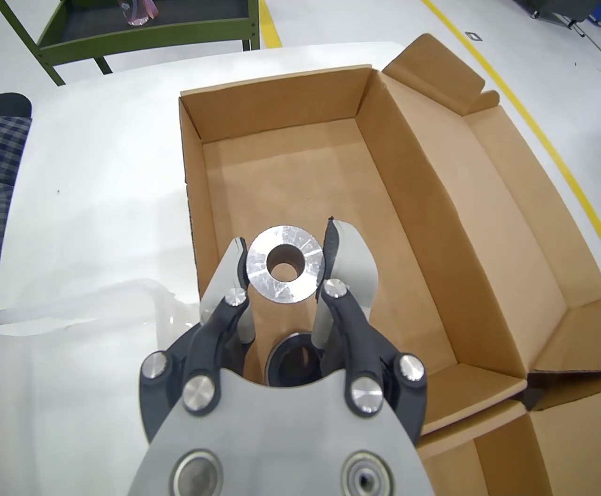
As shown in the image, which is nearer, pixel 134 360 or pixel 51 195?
pixel 134 360

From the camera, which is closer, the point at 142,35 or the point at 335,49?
the point at 335,49

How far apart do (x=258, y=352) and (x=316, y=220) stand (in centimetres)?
14.1

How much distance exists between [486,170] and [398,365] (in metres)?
0.33

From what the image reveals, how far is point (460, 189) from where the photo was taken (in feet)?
0.64

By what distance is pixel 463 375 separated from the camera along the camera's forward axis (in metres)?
0.17

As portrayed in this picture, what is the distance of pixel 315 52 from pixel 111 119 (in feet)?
1.02

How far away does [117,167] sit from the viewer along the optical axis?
263mm

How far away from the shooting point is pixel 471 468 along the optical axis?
0.561 ft

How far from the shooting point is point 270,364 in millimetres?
136

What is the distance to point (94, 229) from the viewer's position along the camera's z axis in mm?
237

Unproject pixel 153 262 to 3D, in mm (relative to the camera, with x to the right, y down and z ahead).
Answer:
(-144, 24, 227)

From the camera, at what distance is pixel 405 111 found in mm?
216

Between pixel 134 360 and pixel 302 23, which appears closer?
pixel 134 360

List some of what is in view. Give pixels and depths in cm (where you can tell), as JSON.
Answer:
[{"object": "black ring", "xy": [272, 360]}, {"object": "green metal cart", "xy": [147, 37], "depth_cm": 57.8}, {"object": "silver metal ring", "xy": [262, 279]}]

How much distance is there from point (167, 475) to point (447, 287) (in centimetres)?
22.8

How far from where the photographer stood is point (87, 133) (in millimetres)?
279

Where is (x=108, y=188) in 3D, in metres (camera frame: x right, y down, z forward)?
(-0.216, -0.060, 0.254)
